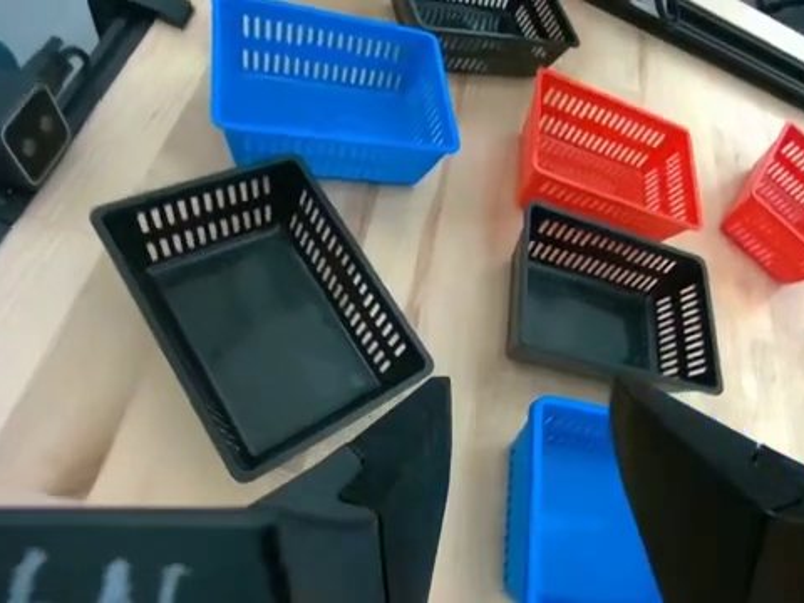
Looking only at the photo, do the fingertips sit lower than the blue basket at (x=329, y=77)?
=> Yes
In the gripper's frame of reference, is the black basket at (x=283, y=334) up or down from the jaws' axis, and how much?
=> Down 7.4cm
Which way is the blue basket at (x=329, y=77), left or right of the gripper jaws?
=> Left
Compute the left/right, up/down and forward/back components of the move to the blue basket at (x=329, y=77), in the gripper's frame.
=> Left 12.7cm; up 7.2cm; forward 34.9cm
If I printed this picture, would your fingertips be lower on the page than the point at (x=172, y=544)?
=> No
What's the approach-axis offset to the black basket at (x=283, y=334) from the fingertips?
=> 20.1cm
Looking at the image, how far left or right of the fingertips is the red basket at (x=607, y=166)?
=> Right 10.2cm
